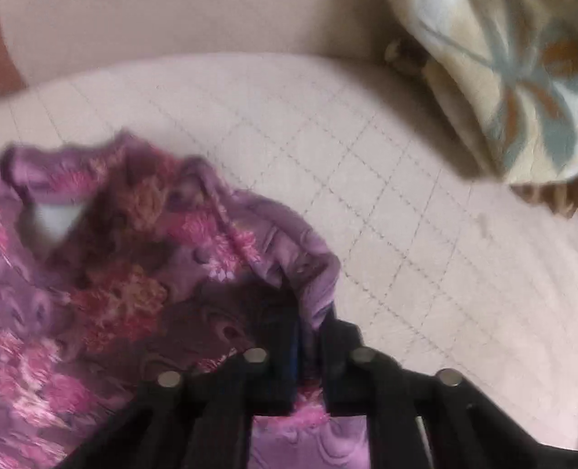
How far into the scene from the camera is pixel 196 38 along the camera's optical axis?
0.20m

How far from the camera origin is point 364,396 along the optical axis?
0.224 ft

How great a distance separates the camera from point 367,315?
155 mm

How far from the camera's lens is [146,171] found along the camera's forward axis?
0.423 ft

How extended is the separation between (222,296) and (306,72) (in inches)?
7.23

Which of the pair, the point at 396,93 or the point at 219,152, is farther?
the point at 396,93

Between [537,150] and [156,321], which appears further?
[537,150]

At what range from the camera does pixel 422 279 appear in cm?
16.6

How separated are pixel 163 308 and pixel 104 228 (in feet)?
0.18

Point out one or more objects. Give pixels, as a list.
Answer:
- cream floral blanket (529, 57)

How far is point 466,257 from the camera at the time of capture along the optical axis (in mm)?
175

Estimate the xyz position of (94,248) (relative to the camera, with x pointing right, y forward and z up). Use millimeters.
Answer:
(-103, 122, -8)

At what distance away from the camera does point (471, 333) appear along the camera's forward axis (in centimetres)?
16.1

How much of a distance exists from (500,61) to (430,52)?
2.02 inches

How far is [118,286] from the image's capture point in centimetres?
11.6

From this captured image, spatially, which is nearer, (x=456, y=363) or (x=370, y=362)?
(x=370, y=362)

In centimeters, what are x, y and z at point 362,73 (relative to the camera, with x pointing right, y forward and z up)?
(6.2, 20.8, 13.9)

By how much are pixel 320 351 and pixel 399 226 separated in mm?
113
